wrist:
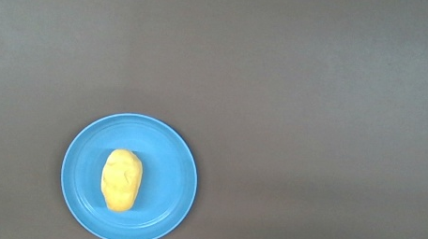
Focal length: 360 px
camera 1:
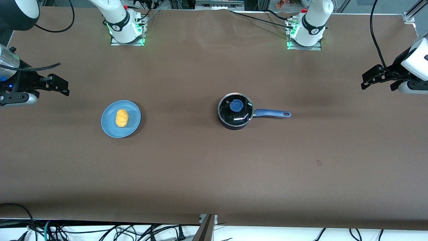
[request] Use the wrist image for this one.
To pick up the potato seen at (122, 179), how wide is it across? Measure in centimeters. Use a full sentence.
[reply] From the image, the width of the potato seen at (122, 179) is estimated at 5.4 cm.
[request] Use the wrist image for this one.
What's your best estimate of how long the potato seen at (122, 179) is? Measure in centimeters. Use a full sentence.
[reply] Based on the photo, the length of the potato seen at (122, 179) is estimated at 8.7 cm.
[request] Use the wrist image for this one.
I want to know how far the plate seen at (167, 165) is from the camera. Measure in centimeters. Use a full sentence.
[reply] The distance between the lens and the plate seen at (167, 165) is 54.7 cm.
